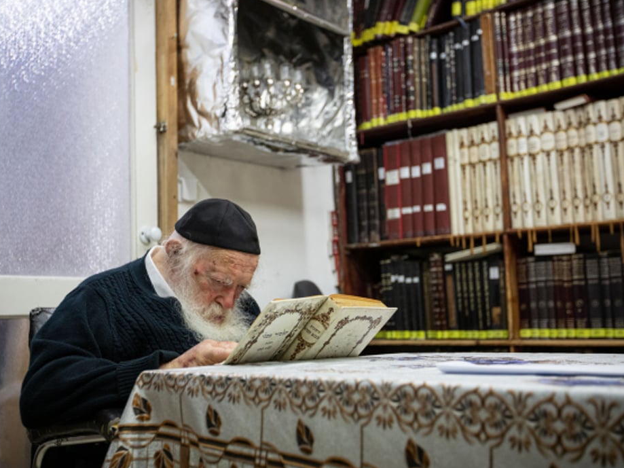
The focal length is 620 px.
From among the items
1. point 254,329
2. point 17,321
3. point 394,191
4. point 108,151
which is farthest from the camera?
point 394,191

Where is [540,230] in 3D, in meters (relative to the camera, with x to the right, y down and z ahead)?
(0.96, -0.01, 2.66)

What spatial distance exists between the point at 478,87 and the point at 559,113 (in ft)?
1.26

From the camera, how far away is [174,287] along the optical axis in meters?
1.61

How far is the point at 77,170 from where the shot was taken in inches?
92.6

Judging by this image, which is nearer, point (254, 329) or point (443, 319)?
point (254, 329)

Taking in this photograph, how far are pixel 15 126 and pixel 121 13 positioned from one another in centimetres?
74

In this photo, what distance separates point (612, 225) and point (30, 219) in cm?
222

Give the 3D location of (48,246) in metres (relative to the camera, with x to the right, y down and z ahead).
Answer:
(-0.96, 0.04, 2.22)

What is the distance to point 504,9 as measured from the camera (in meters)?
2.85

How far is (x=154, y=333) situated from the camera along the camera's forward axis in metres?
1.48

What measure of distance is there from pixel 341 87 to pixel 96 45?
3.79 ft

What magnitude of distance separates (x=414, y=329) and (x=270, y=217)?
2.91ft

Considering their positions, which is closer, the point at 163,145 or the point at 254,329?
the point at 254,329

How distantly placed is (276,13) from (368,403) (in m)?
2.42

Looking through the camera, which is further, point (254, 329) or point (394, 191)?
point (394, 191)

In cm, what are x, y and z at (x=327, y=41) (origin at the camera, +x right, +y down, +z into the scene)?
(8, -94, 306)

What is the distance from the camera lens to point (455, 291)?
2.85 metres

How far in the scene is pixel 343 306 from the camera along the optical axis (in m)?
1.24

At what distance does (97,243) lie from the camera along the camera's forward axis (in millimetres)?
2393

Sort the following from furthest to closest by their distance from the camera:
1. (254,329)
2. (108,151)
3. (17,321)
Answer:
1. (108,151)
2. (17,321)
3. (254,329)

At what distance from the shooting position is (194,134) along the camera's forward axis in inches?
101

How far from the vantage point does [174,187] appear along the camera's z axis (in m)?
2.57
